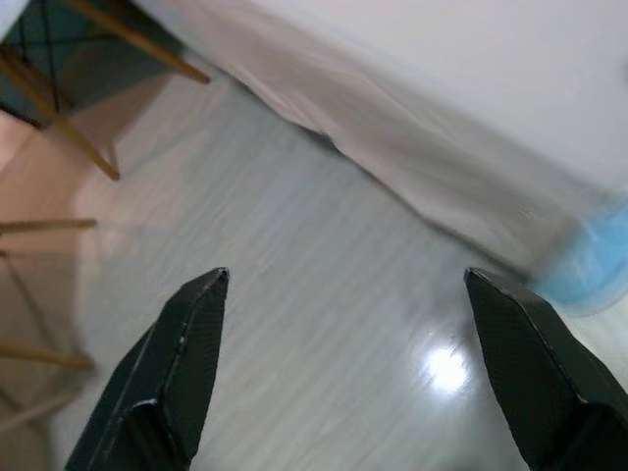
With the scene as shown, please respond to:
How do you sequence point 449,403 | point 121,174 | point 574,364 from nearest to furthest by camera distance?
point 574,364, point 449,403, point 121,174

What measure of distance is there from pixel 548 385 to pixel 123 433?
0.074m

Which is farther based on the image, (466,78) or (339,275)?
(339,275)

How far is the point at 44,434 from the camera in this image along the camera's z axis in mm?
911

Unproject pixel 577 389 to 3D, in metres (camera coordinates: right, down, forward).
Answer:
(0.044, 0.026, 0.066)

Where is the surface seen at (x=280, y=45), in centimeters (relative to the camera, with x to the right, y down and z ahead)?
(-3.7, -19.6, 42.0)

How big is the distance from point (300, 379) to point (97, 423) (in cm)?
76.1

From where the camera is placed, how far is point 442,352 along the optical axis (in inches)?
27.54

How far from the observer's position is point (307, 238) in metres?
0.853

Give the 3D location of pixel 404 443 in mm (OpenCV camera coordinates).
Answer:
(154, 363, 681)

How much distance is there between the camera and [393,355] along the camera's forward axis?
0.729 m

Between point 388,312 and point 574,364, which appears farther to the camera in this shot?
point 388,312

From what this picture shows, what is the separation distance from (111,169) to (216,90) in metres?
0.371

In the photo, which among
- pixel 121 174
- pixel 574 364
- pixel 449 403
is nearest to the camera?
pixel 574 364

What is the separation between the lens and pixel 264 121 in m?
0.990

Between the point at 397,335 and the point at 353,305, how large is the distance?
0.330 feet

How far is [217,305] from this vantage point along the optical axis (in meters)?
0.099

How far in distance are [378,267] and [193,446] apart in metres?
0.719

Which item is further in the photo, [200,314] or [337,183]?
[337,183]

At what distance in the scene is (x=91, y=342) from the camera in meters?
0.954

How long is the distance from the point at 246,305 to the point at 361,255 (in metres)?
0.272

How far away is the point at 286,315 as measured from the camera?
82.5cm

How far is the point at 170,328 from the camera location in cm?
7.9
